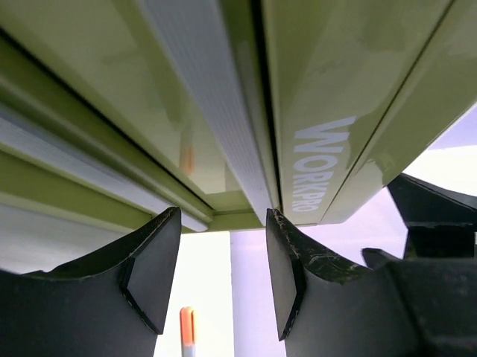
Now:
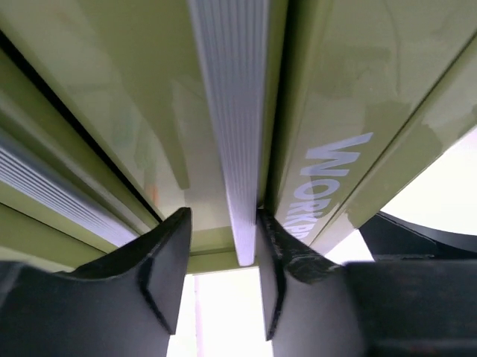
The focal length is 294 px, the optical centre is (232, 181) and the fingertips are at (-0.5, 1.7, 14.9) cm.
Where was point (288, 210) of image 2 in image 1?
[293, 181]
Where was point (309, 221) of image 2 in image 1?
[318, 189]
